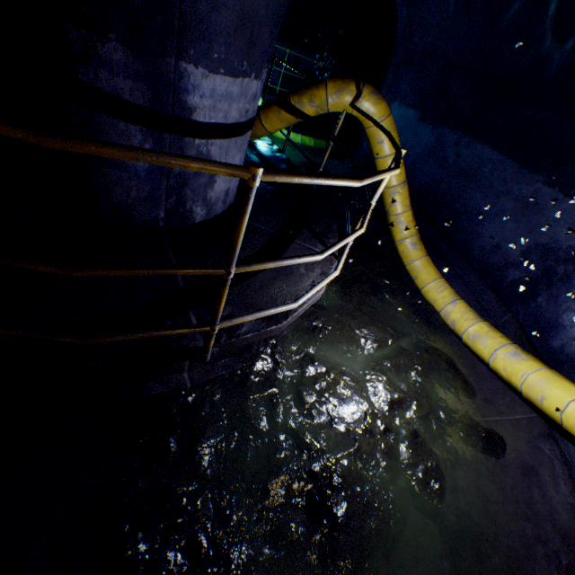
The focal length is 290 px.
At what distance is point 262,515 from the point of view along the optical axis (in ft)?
6.84

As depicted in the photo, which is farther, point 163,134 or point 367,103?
point 367,103

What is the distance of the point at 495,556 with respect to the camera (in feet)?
7.77

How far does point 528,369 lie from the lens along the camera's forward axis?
3188 millimetres

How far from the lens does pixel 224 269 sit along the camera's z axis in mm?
1408

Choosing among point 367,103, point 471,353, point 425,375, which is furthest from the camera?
point 471,353

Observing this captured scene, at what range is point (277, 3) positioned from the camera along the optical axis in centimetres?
211

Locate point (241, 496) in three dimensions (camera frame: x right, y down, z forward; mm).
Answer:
(-345, 1560, 2146)

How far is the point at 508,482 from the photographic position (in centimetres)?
282

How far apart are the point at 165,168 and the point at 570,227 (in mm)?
5077

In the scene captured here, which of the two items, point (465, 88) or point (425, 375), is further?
point (465, 88)

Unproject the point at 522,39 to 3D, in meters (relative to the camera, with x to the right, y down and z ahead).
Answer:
(3.69, -3.90, 4.51)

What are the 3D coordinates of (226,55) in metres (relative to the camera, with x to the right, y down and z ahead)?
(-0.42, -1.62, 2.01)

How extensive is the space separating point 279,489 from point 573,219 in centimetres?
493

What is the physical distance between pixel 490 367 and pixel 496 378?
0.76 feet

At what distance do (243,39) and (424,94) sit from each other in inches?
231

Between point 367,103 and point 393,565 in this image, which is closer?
point 393,565

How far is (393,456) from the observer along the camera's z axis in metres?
2.66

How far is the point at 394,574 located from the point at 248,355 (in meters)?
2.03

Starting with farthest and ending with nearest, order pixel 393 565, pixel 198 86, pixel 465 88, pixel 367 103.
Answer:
pixel 465 88, pixel 367 103, pixel 393 565, pixel 198 86

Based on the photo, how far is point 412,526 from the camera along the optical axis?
2.47 meters

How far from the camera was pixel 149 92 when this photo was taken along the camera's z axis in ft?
6.31

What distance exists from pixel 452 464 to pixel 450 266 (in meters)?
3.70
